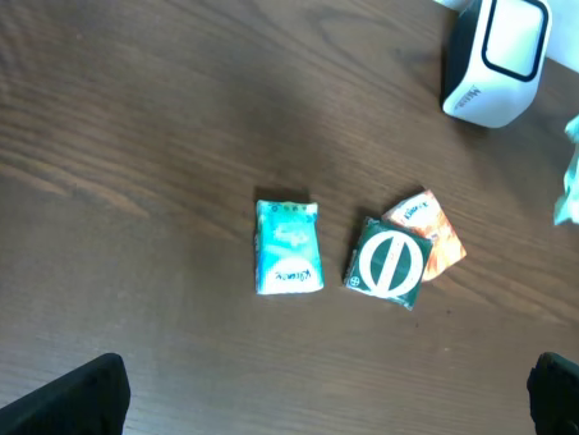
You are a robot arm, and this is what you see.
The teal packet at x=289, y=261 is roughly 49 millimeters across.
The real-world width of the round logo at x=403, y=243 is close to 56 millimeters.
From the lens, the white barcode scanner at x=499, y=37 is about 416 millimeters away.
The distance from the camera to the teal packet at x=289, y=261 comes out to 330 millimeters.
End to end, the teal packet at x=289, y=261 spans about 72 millimeters.
